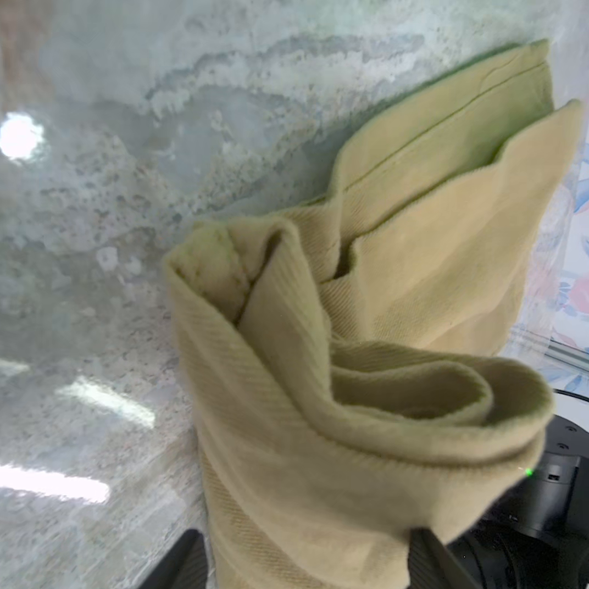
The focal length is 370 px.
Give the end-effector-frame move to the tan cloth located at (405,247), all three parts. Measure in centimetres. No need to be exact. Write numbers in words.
Five centimetres right; four centimetres up; eleven centimetres forward.
